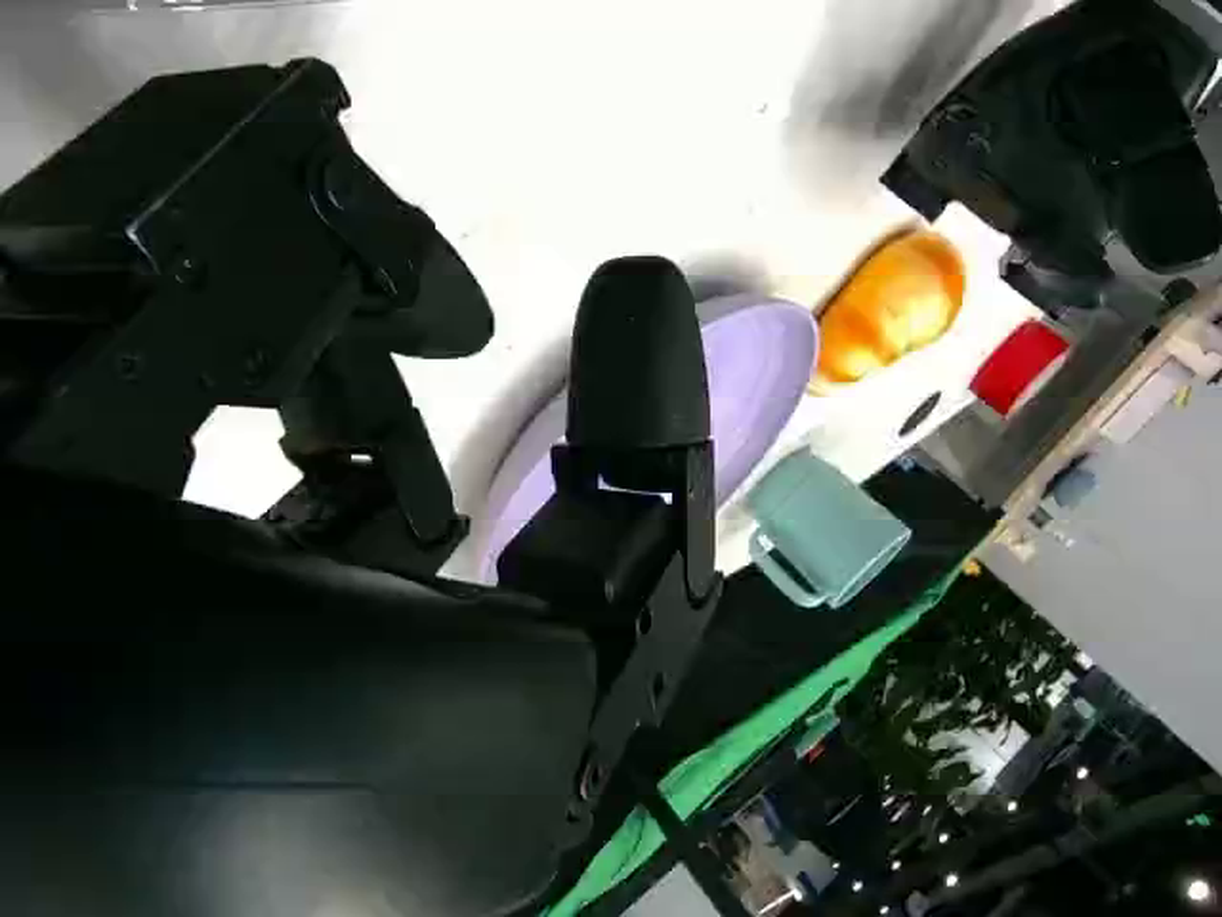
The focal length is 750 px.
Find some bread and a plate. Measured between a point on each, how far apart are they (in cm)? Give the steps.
Bread: at (890, 300), depth ~ 37.9 cm
Plate: at (757, 373), depth ~ 38.0 cm
Offset across the image ~ 7.8 cm
Depth offset = 38.0 - 37.9 = 0.1 cm
Distance = sqrt(offset across the image**2 + depth offset**2) = sqrt(7.8**2 + 0.1**2) = 7.8 cm
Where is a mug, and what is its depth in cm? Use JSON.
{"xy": [825, 532], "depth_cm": 51.8}
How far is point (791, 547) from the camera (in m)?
0.533
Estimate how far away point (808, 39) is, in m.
0.243
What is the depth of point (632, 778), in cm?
80.3
